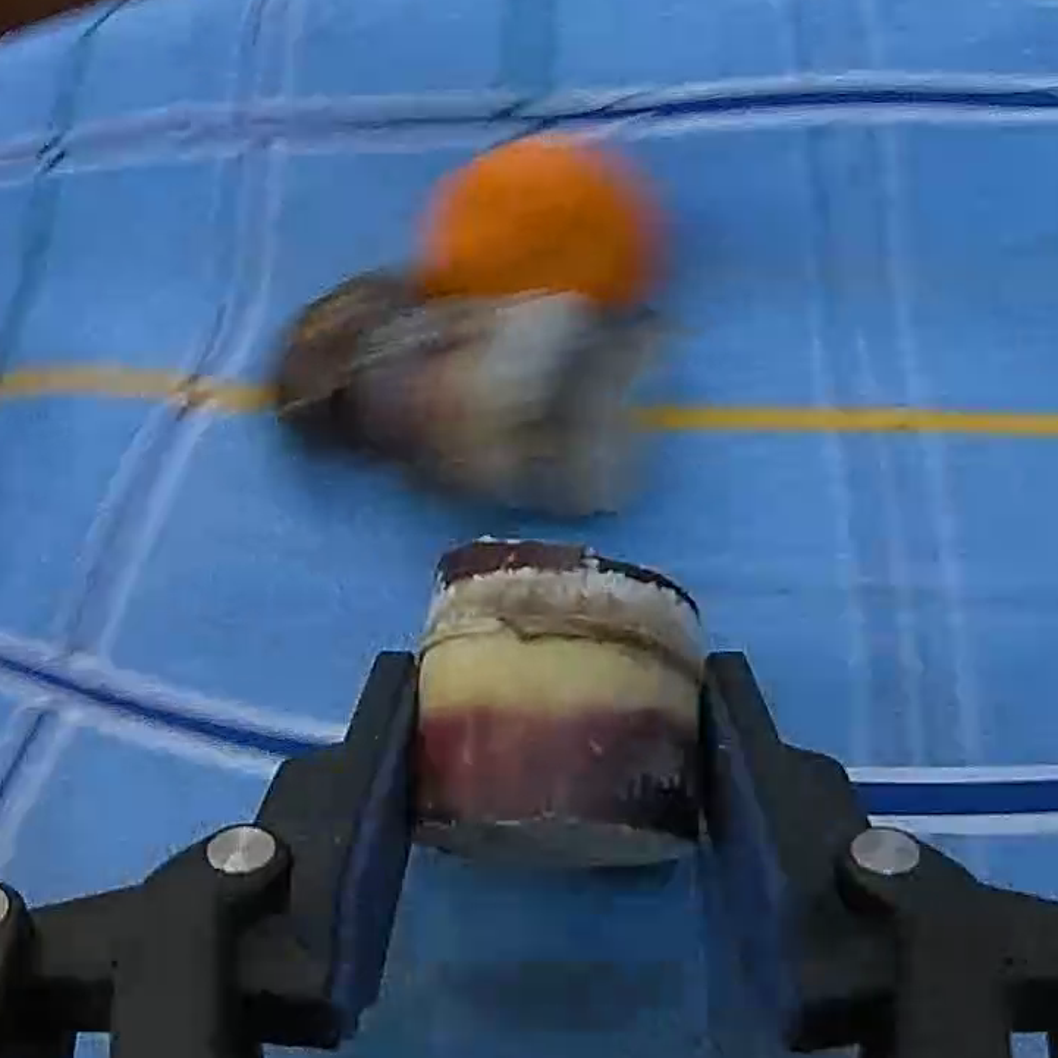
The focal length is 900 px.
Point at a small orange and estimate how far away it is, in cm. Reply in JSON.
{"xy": [555, 213], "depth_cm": 17.8}
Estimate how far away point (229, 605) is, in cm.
16.4
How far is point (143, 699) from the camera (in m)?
0.15
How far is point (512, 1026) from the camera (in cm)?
10.7
